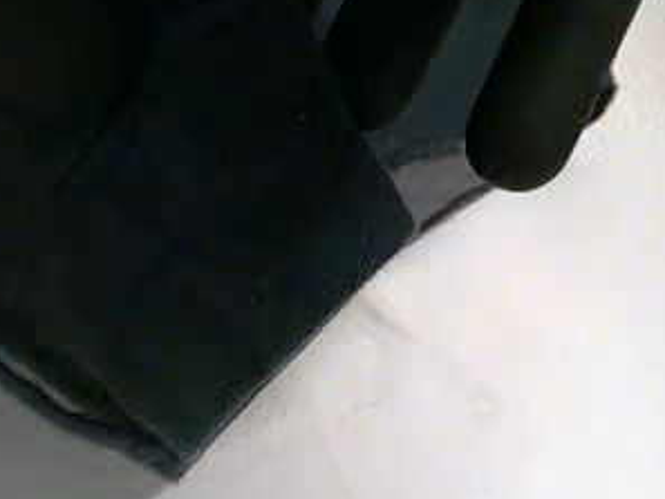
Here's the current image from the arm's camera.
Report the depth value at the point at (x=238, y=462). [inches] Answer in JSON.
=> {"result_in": 8.3}
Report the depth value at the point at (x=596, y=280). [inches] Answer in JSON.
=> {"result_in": 14.0}
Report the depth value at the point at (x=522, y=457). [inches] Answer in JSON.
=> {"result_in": 11.0}
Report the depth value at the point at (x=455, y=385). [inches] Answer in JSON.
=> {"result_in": 10.7}
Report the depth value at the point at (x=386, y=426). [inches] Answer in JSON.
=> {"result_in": 9.7}
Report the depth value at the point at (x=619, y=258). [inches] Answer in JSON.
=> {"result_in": 14.8}
